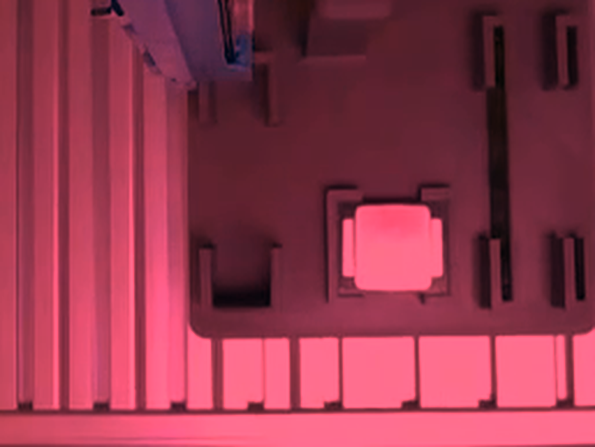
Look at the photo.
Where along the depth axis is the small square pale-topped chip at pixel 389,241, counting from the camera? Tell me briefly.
That's 17.9 inches.
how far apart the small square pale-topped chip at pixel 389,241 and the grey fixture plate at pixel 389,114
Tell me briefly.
It's about 2.6 inches.
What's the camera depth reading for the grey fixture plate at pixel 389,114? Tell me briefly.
18.4 inches.
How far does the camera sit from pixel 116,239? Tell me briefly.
It's about 18.6 inches away.
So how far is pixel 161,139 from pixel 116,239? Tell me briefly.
I'd say 2.2 inches.
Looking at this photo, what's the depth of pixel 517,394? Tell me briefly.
18.8 inches.
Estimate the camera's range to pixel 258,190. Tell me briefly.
About 18.3 inches.
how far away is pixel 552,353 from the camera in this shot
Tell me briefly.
Roughly 18.8 inches from the viewpoint.
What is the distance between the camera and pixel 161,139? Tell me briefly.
Estimated at 18.6 inches.
